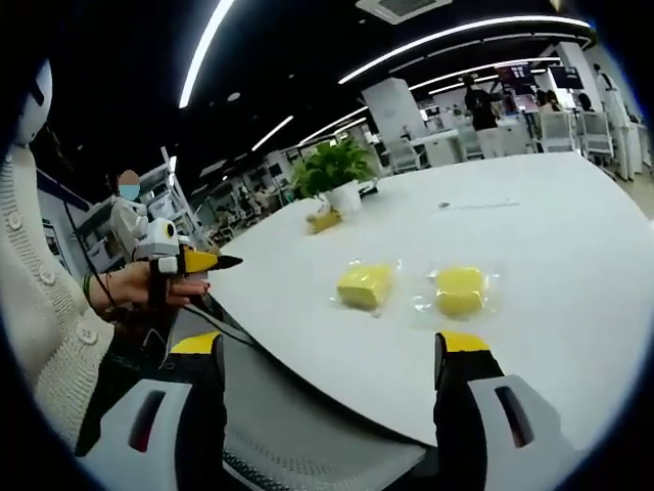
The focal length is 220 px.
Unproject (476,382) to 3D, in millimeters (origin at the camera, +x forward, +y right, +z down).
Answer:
(50, 52, 49)

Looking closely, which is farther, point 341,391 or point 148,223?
point 148,223

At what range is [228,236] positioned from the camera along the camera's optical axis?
5142 mm

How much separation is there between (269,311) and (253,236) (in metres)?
1.056

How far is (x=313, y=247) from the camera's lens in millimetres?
771

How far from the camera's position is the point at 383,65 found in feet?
12.108

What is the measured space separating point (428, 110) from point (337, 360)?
20.754 ft

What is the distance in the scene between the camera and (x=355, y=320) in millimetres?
356

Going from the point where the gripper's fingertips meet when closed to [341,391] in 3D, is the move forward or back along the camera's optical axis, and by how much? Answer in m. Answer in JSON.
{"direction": "forward", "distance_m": 0.109}

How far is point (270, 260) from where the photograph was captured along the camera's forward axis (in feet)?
2.769

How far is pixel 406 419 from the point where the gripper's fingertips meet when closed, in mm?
161

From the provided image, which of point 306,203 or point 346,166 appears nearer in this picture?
point 346,166

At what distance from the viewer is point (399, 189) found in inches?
37.92

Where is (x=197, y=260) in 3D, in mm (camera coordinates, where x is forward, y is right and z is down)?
(244, -170, 23)

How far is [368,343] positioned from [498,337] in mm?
191

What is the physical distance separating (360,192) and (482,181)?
631mm

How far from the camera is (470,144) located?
2.368 m

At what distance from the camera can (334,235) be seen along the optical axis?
0.775m

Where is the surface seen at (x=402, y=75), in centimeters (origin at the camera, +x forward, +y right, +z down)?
(433.1, 202.0, -457.3)

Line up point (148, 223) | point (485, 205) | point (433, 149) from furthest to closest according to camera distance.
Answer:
point (433, 149) > point (485, 205) > point (148, 223)

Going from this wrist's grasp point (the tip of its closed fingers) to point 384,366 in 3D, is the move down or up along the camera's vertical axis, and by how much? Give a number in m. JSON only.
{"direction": "down", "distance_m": 0.111}

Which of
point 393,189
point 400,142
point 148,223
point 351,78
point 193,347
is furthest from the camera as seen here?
point 351,78

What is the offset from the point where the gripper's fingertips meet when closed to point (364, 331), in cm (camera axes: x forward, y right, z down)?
(19.5, 4.7, 8.8)

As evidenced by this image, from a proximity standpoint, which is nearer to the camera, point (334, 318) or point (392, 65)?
point (334, 318)

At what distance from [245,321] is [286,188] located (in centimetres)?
525.2

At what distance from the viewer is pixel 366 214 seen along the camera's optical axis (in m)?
0.843

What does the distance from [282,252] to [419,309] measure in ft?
2.138
